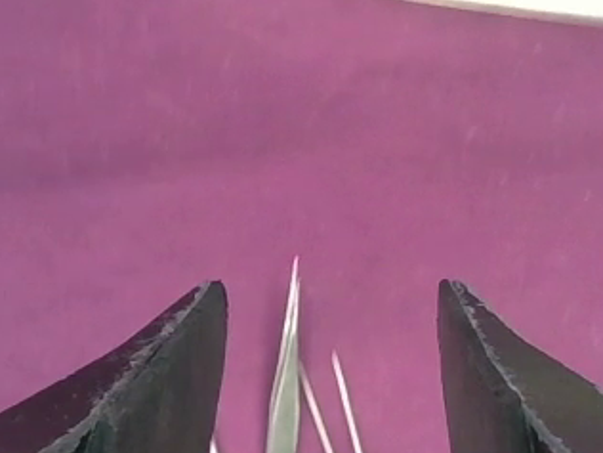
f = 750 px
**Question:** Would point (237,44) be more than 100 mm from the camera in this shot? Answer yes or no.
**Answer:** Yes

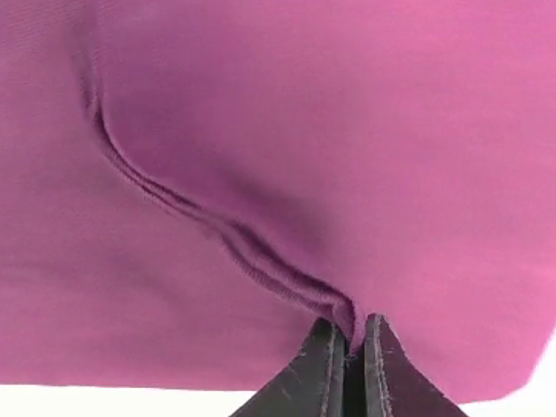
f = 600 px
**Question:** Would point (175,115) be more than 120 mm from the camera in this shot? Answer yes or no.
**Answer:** Yes

